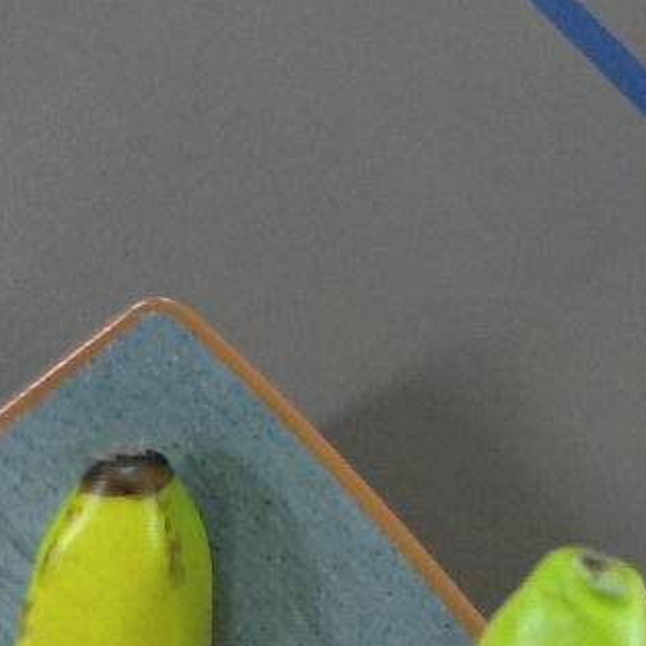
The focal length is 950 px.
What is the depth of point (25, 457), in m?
0.203
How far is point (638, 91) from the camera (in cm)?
27.3
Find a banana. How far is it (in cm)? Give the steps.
Position in the image: (114, 640)
Edges: (23, 613), (211, 626)
Size in pixels = sqrt((211 - 23)**2 + (626 - 613)**2) = 188 px
Actual size ~ 3.5 cm
Depth = focal length * actual size / size in pixels = 950 * 3.5 / 188 = 17.7 cm
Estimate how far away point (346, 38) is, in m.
0.278
